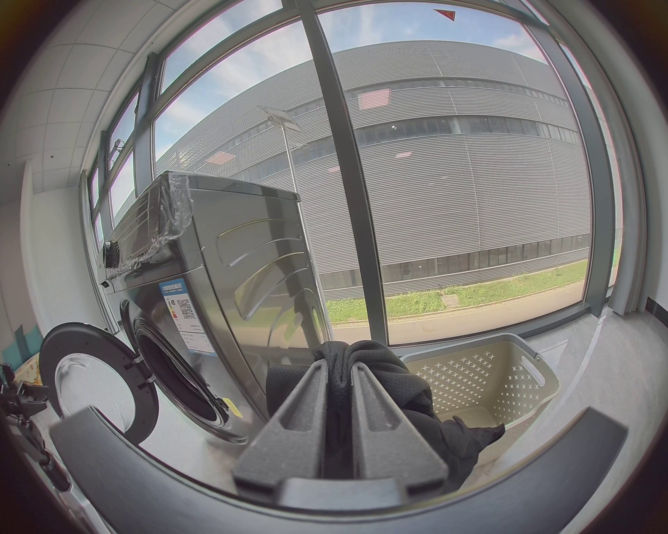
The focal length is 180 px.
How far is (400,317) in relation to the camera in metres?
0.896

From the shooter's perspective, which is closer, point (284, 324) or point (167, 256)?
point (167, 256)

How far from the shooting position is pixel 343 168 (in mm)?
597

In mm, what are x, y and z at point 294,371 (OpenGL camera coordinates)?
(-23, -61, -95)

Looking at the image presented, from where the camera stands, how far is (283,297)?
1.213 ft

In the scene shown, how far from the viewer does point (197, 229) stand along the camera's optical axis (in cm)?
18.2

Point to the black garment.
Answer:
(375, 368)

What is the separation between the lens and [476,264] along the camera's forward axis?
0.758 metres

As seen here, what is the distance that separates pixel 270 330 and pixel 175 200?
9.84 inches

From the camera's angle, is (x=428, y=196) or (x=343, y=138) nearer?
(x=343, y=138)

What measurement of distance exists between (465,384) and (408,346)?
43.0cm

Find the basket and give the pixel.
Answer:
(486,383)

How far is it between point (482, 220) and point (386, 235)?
0.472 m

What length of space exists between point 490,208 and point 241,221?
977mm

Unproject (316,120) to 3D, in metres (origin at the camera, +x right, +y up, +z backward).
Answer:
(-0.084, 0.680, -0.694)

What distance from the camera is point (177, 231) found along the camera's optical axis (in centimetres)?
15.9

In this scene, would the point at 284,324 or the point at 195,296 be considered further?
the point at 284,324

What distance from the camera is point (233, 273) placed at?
23.8 centimetres

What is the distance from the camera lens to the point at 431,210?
70.9cm
